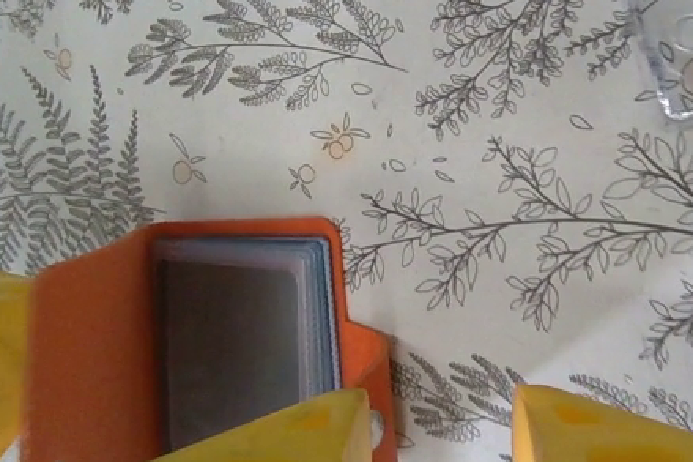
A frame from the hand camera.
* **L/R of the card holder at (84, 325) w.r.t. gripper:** Left
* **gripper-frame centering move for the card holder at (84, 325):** Left by 9.2 cm / down by 2.9 cm
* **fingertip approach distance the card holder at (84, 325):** 6.0 cm
